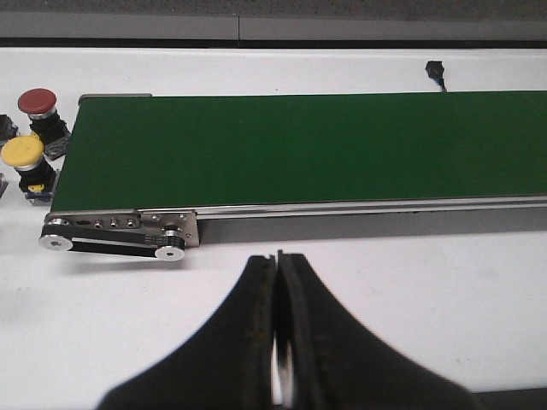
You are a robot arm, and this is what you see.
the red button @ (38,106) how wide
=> 3.8 cm
